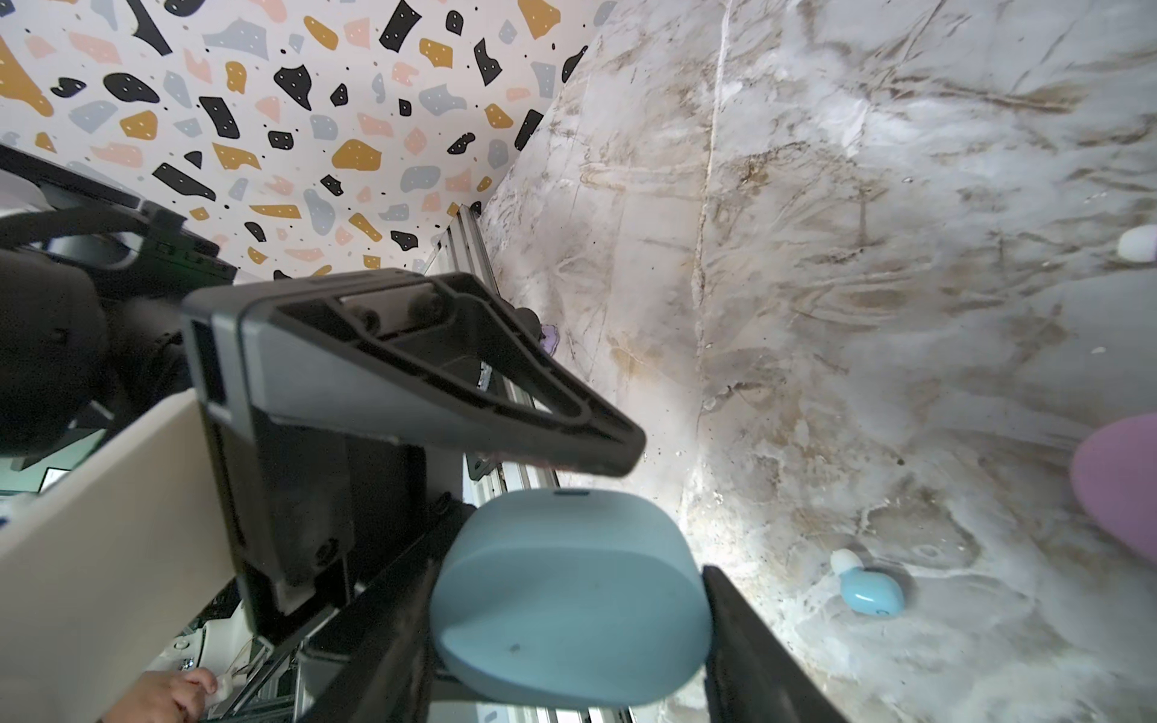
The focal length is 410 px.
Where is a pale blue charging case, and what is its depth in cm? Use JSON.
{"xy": [572, 611], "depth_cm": 8.1}
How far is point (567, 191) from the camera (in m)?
0.435
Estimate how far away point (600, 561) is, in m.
0.079
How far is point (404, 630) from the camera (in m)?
0.075
